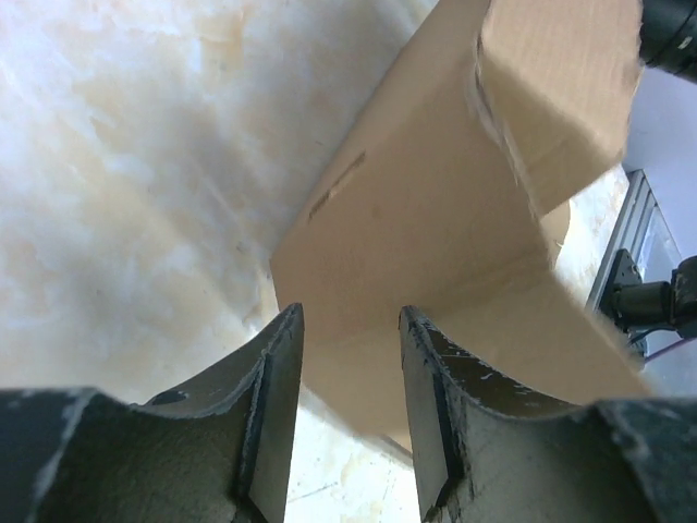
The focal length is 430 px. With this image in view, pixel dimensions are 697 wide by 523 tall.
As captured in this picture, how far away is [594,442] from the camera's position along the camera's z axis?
0.119 ft

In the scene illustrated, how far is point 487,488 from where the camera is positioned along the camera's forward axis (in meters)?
0.060

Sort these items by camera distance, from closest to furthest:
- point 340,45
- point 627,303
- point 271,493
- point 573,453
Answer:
point 573,453, point 271,493, point 340,45, point 627,303

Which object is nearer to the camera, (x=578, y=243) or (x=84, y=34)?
(x=84, y=34)

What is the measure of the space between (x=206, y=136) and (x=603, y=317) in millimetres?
527

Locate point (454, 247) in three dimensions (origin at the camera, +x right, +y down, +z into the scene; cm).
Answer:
(3.3, -0.5, 14.0)

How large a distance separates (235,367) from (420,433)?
0.048 m

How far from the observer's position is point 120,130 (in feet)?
0.770

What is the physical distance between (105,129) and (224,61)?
94mm

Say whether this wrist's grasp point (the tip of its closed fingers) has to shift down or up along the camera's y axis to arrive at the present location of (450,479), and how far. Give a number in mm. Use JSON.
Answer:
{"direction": "down", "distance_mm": 19}

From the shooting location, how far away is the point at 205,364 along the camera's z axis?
0.243 metres

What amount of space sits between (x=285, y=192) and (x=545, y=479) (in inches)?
10.53

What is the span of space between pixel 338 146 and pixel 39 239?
0.204m

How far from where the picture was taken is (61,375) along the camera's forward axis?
0.201 m

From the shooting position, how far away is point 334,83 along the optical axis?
0.338 meters

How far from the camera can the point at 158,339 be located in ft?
0.754

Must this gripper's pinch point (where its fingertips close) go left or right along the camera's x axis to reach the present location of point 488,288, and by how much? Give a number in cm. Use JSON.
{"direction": "right", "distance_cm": 4.2}

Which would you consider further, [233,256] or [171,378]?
[233,256]

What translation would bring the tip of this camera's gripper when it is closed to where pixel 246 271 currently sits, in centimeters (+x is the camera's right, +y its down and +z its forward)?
(-6.8, -1.3, 11.8)

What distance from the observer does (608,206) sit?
0.641 metres

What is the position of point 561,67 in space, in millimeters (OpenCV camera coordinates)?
(64, -60, 129)

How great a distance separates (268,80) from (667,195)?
2.587 feet

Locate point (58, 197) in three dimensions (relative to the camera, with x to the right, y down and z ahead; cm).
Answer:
(-14.9, -3.2, 21.1)

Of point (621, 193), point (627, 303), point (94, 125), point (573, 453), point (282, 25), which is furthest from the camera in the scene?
point (621, 193)

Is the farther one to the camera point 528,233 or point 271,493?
point 528,233

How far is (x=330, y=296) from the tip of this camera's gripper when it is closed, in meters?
0.055

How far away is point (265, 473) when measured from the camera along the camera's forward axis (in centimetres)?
8.6
